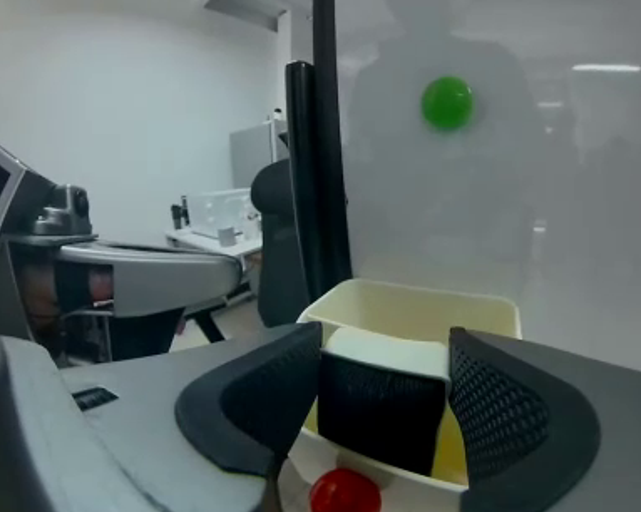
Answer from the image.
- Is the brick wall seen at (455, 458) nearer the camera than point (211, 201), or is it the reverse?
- can't see any brick wall
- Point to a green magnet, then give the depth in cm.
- (446, 101), 11.1 centimeters
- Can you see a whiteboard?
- yes
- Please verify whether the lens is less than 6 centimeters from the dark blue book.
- not visible
